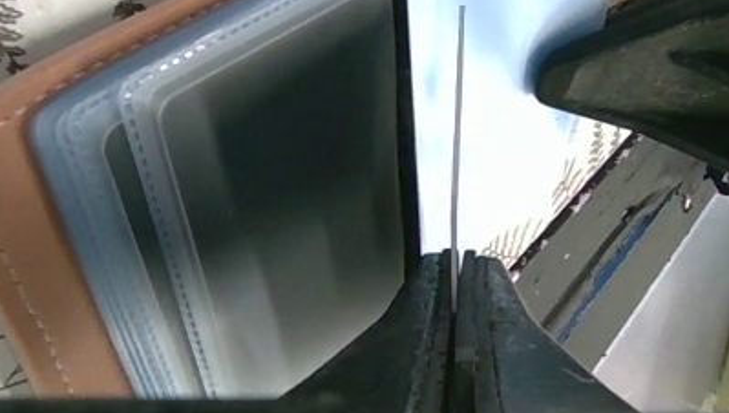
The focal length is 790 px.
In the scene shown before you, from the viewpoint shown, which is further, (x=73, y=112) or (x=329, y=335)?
(x=329, y=335)

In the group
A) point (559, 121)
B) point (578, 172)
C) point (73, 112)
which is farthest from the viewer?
point (578, 172)

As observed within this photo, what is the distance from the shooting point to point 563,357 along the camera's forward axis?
0.300 feet

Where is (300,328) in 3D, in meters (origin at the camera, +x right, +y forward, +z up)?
(-0.011, 0.154, -0.023)

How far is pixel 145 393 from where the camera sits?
13.6 centimetres

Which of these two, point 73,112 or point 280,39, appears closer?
point 73,112

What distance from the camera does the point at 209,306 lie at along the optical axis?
5.23 inches

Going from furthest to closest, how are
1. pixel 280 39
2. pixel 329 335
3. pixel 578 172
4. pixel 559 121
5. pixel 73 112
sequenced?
pixel 578 172, pixel 559 121, pixel 329 335, pixel 280 39, pixel 73 112

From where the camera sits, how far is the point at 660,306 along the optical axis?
0.452 metres

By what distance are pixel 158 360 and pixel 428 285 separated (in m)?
0.045

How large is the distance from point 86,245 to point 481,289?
0.183ft

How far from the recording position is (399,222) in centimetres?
16.8

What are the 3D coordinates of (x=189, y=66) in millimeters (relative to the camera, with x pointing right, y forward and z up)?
(-24, 112, 19)

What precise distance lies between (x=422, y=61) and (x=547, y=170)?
0.306ft

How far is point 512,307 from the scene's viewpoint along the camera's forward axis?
109 millimetres

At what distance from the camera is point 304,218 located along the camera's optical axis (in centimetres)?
14.3

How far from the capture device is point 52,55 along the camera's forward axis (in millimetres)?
108

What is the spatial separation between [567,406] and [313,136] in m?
0.074

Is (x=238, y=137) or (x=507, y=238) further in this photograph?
(x=507, y=238)

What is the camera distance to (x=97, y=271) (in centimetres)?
11.6

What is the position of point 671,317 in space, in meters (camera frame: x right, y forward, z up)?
(0.199, 0.491, -0.072)

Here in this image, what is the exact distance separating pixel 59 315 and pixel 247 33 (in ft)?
0.156

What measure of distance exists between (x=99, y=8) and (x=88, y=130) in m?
0.018
